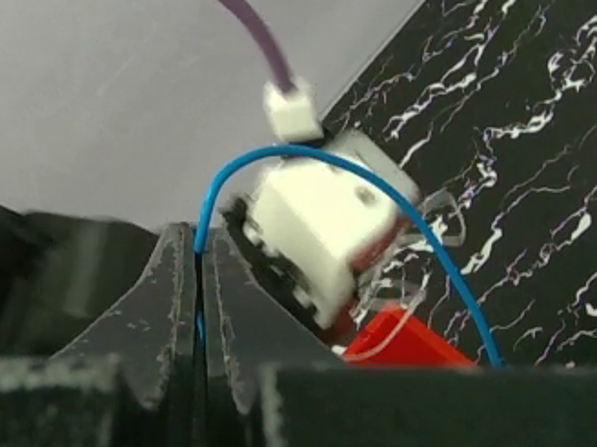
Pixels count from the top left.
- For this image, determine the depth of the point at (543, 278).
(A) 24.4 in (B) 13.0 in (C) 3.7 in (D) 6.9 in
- A
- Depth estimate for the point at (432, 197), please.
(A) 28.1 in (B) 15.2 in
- A
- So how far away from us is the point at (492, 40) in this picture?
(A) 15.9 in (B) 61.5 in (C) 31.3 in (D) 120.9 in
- C
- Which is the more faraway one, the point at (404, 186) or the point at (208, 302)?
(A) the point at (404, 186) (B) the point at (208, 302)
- A
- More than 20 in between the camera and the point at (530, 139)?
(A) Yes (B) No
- A
